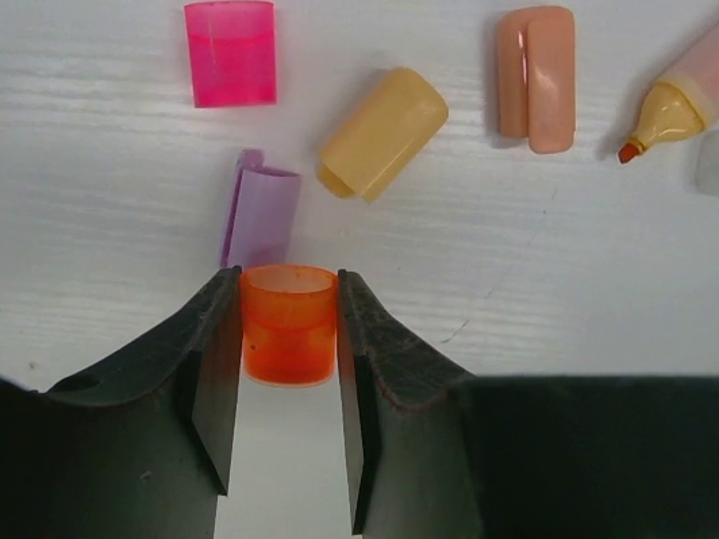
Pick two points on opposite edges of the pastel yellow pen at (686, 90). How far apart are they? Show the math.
Actual size ≈ 2.3 cm
Edge pixels: (667, 69), (713, 122)
Size in the image = √((713 − 667)² + (122 − 69)²) = 70 px
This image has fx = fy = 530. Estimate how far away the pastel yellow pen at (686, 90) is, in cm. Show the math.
Depth = focal length × actual size ÷ size in the image = 530 × 2.3 ÷ 70 = 17.4 cm
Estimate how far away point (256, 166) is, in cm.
17.7
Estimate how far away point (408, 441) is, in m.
0.03
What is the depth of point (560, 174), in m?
0.18
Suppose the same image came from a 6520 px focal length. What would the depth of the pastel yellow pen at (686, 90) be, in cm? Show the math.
Depth = focal length × actual size ÷ size in the image = 6520 × 2.3 ÷ 70 = 214.2 cm
